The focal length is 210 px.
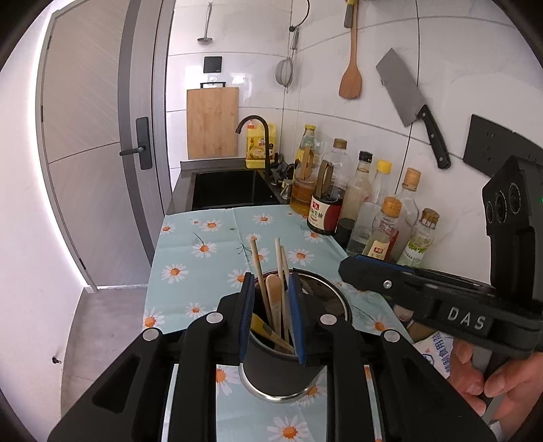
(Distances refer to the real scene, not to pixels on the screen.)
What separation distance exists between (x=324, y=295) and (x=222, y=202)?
3.057 feet

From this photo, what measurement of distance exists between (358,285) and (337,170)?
0.427 meters

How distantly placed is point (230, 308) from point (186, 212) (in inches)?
23.79

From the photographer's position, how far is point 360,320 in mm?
341

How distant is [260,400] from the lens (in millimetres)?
218

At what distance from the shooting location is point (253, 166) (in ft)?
3.416

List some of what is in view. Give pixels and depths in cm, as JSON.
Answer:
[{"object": "wooden spatula", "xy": [351, 74], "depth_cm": 44.3}, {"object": "black sink", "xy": [223, 190], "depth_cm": 103.8}, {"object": "light-blue daisy-print cloth", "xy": [203, 248], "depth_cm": 49.4}, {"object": "flat wooden spoon handle", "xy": [273, 299], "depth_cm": 20.9}, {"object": "dark cylindrical metal holder", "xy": [281, 370], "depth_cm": 15.3}, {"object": "curved black faucet", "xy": [267, 141], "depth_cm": 90.9}]

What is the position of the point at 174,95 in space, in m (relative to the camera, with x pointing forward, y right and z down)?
(0.788, -0.475, -0.638)

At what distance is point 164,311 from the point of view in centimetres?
32.8

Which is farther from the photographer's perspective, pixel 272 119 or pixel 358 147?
pixel 272 119

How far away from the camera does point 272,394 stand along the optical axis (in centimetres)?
21.5

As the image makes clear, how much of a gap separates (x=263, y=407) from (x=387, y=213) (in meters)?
0.362

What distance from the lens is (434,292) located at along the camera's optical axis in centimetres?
7.2

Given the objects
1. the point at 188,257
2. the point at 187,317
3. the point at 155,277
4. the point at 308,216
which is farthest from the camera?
the point at 308,216

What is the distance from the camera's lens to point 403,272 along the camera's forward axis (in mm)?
104

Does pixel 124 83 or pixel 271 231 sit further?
pixel 124 83

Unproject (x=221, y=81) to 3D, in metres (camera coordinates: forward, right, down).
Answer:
(0.817, -0.248, -0.705)

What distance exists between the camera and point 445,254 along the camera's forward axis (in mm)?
293
